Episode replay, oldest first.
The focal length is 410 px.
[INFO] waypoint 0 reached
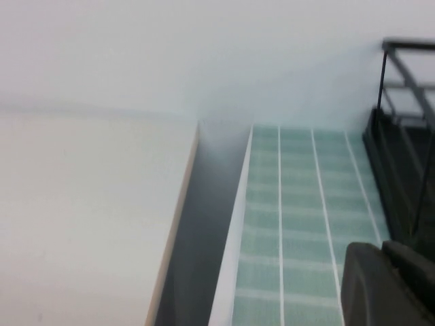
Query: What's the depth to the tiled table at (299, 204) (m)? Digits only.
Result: 0.422
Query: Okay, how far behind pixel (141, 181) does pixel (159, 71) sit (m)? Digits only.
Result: 0.090
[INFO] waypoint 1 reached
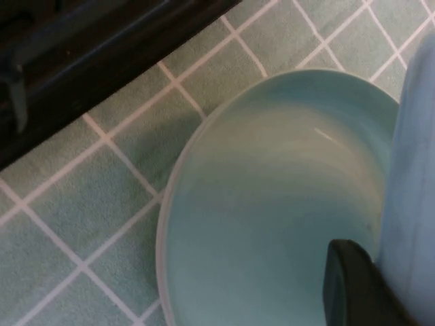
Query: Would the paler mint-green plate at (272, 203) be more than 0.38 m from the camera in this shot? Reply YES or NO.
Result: NO
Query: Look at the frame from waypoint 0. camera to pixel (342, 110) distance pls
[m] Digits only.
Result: 0.548
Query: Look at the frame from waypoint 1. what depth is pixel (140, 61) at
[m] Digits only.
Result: 0.215
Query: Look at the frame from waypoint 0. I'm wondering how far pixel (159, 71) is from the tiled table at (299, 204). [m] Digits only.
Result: 0.265
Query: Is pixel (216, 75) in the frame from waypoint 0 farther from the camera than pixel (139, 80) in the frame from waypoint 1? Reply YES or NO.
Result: YES
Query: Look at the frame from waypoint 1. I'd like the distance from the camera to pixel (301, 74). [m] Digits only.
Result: 0.237
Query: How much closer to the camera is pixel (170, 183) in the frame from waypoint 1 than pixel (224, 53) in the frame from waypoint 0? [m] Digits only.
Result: 0.316
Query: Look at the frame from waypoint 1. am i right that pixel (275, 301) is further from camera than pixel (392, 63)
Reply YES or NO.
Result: NO
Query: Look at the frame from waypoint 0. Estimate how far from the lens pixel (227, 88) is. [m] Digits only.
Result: 0.552
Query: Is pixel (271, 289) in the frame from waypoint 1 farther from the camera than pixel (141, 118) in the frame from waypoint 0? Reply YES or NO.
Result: NO
